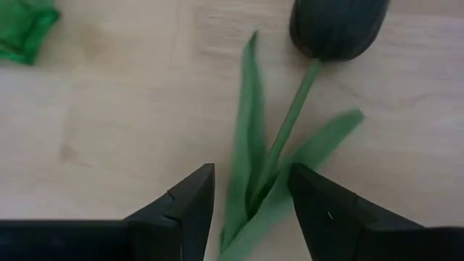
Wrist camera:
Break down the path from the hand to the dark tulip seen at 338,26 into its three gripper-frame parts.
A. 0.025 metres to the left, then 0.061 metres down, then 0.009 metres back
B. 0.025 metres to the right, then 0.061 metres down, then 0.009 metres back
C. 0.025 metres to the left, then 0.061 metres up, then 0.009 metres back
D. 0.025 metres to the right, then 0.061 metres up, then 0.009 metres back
D
